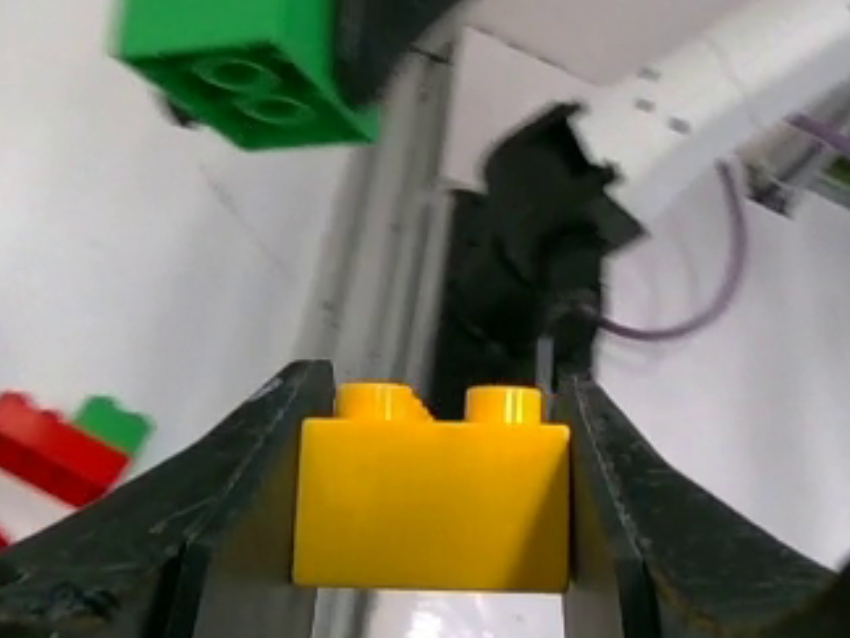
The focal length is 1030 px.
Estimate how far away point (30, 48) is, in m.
0.615
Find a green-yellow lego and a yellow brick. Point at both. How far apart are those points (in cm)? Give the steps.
Green-yellow lego: pixel (224, 22), depth: about 17.2 cm
Yellow brick: pixel (410, 497), depth: about 12.0 cm
Gap in the image plane: about 7.7 cm
Depth gap = 17.2 - 12.0 = 5.2 cm
Total distance = sqrt(gap in the image plane^2 + depth gap^2) = sqrt(7.7^2 + 5.2^2) = 9.3 cm
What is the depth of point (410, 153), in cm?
74.1
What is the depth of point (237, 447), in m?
0.110
